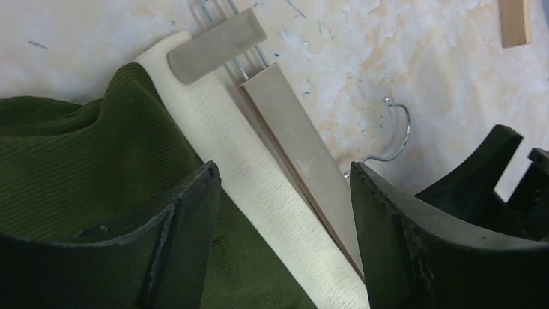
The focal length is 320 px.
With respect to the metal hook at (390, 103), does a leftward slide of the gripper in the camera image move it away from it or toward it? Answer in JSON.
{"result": "away from it"}

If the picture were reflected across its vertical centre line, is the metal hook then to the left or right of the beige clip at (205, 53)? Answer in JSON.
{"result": "left"}

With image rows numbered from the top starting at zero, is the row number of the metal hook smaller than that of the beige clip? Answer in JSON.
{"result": "no"}

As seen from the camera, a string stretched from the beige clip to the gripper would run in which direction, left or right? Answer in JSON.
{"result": "right"}

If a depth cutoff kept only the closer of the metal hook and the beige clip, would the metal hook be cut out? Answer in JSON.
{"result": "yes"}

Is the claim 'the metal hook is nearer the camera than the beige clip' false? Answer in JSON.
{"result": "yes"}

